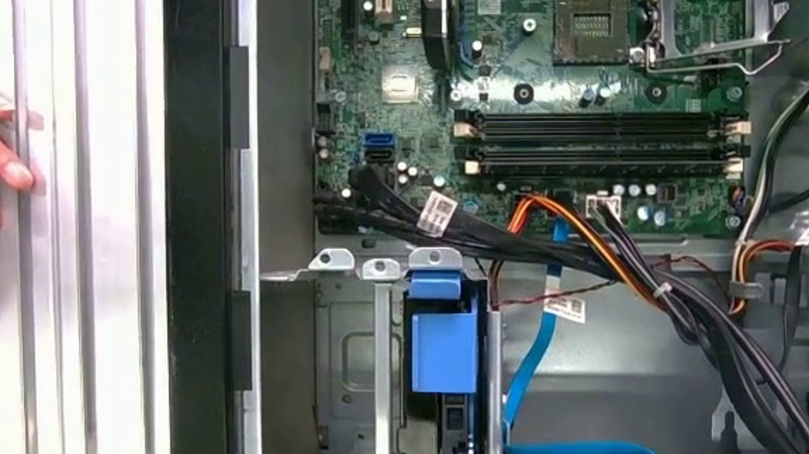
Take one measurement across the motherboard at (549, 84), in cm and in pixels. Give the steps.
True size ≈ 24.5 cm
Endpoints: (317, 84), (744, 84)
Apparent size = 744 - 317 = 427 px
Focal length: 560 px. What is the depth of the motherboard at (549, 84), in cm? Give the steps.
Distance from the camera = focal length * true size / apparent size = 560 * 24.5 / 427 = 32.1 cm
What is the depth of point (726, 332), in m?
0.248
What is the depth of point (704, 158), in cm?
30.9
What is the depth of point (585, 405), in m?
0.343
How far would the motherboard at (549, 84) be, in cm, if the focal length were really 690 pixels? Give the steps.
Distance from the camera = focal length * true size / apparent size = 690 * 24.5 / 427 = 39.6 cm
